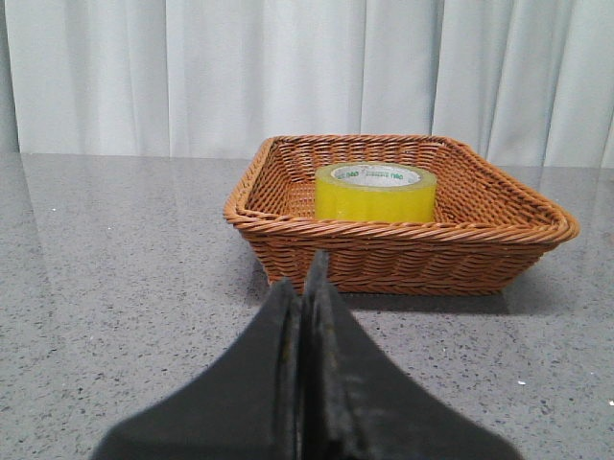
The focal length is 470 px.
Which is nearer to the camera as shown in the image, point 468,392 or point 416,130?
point 468,392

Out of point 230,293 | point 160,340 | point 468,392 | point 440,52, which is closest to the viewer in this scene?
point 468,392

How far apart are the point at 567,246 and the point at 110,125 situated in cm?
68.4

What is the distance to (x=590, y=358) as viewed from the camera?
283 millimetres

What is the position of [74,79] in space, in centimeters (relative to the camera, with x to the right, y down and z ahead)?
(-37.2, -20.7, 75.7)

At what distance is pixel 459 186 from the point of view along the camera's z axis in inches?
19.72

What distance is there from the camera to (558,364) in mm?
276

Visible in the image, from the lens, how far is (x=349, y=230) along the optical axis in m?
0.30

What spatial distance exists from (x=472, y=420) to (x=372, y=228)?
11.9 cm

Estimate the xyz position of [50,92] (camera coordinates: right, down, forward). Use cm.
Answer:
(-41.5, -18.8, 76.5)

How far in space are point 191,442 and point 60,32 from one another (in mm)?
826

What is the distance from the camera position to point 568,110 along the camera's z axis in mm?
755

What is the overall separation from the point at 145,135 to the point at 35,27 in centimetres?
22.4

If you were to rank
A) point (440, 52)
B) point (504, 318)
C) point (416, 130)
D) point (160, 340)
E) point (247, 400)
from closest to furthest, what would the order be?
point (247, 400) → point (160, 340) → point (504, 318) → point (440, 52) → point (416, 130)

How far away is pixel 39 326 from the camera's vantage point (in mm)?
305

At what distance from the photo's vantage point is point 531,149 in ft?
2.57

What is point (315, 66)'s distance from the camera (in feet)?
2.42

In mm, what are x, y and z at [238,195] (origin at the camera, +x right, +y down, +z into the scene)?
(-53, -10, 356)

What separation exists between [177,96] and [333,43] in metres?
0.26

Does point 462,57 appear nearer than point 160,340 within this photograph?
No

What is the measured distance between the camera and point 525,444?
22.0cm

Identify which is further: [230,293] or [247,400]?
[230,293]

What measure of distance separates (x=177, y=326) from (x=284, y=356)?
0.24 m
